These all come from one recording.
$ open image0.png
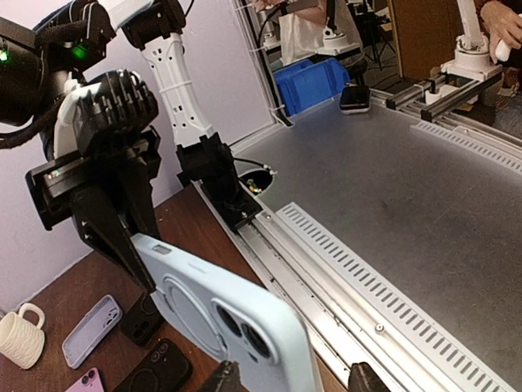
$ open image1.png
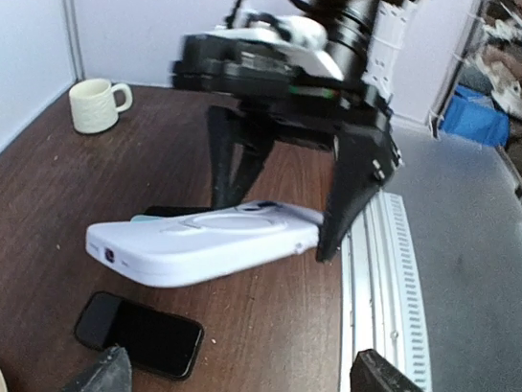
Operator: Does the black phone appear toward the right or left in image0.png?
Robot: left
